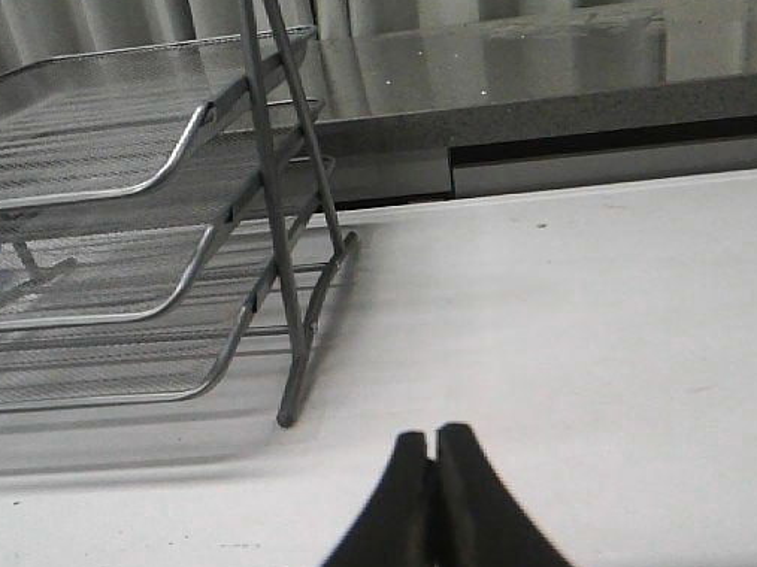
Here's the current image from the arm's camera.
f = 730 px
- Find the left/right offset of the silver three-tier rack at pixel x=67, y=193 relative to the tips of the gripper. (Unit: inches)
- Approximately 7.3 in to the left.
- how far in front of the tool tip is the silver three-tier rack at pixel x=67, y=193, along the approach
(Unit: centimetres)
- Estimated 26.8 cm.
